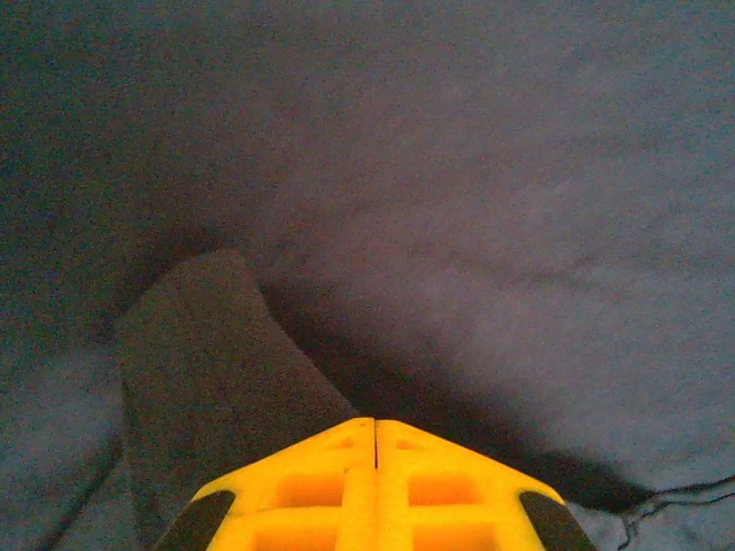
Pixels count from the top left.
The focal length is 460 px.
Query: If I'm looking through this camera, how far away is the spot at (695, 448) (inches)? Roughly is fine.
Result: Close to 7 inches.
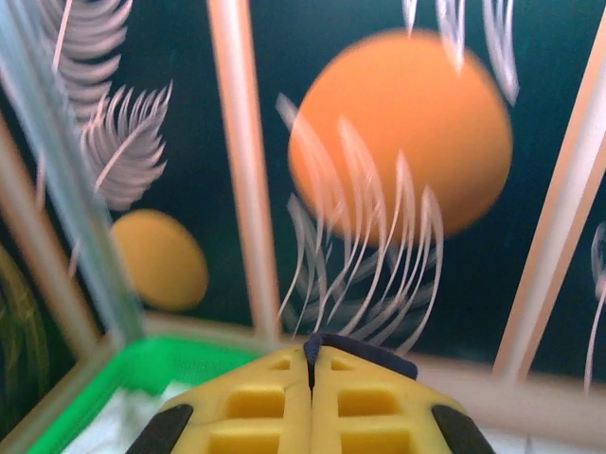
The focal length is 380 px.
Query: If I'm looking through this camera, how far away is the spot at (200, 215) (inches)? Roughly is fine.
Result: Close to 20 inches.
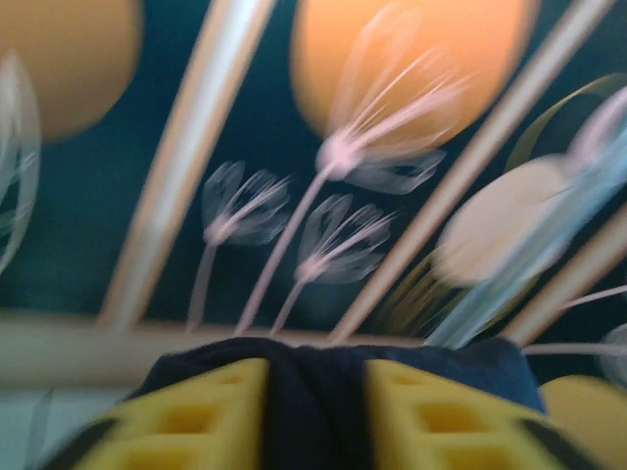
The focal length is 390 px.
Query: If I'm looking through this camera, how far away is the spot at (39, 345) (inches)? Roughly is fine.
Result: Close to 17 inches.
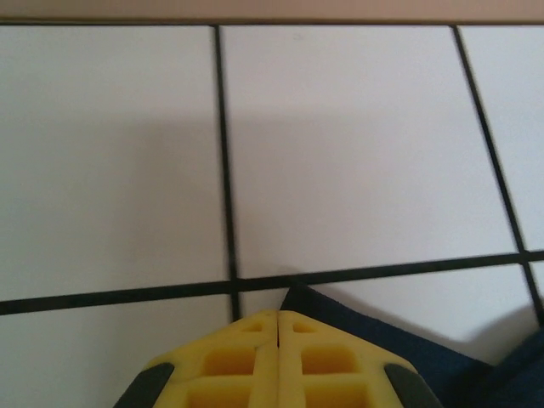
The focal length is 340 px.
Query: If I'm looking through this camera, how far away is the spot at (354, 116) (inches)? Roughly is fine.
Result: Close to 5 inches.
